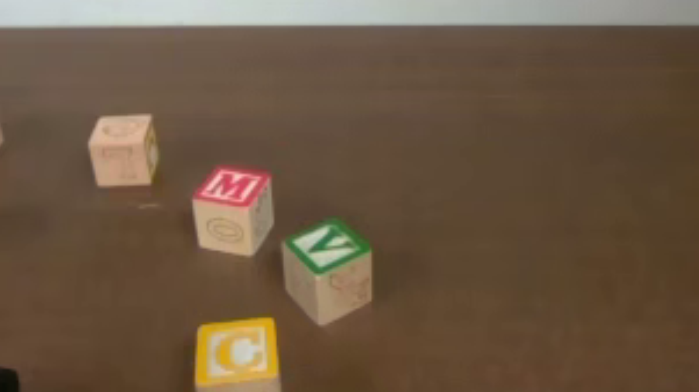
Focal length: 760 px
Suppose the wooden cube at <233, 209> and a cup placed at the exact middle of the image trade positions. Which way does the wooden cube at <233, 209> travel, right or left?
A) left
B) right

B

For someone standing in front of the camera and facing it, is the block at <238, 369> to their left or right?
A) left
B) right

B

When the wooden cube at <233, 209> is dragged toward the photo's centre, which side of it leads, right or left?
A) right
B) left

A

